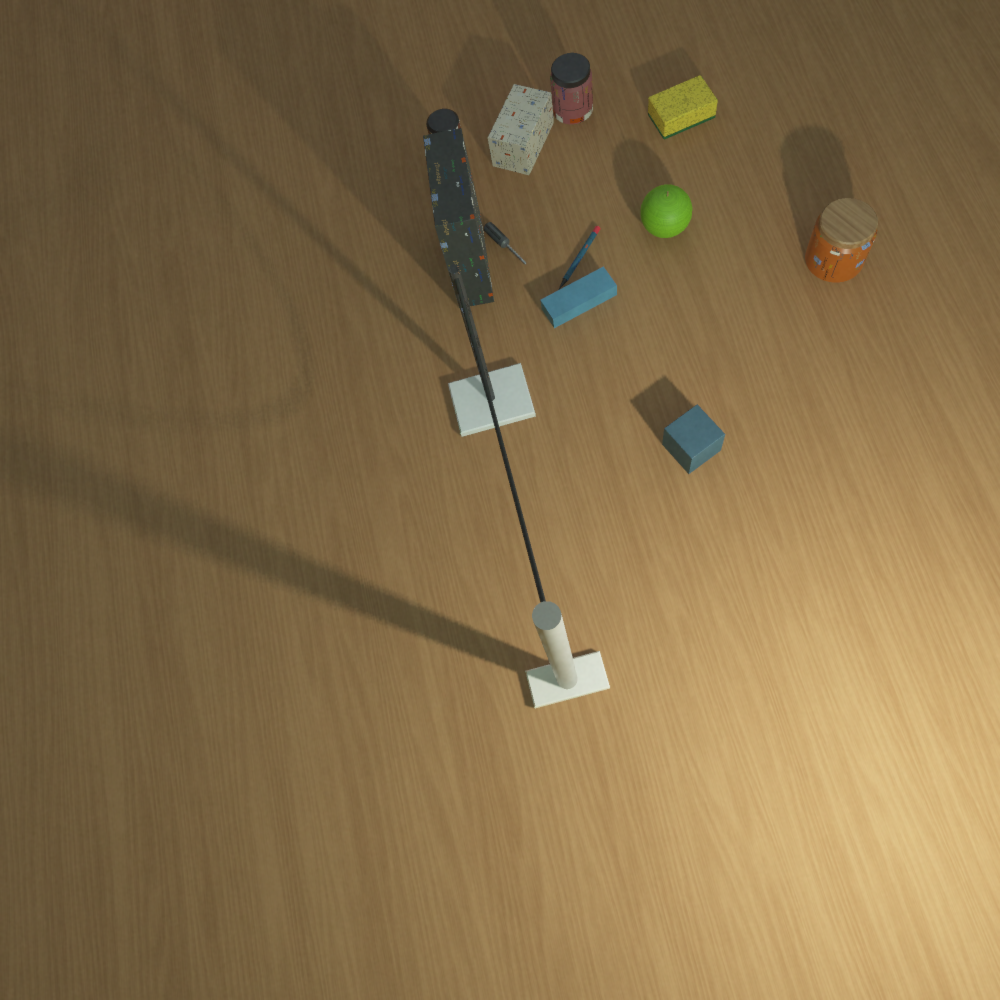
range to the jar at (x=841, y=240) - 4.3ft
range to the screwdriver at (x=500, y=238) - 4.9ft
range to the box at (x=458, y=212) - 4.2ft
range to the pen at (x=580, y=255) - 4.8ft
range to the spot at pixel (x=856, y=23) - 5.2ft
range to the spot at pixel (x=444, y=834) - 3.9ft
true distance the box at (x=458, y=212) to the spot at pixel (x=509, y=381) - 0.9ft
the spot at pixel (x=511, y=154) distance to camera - 5.0ft
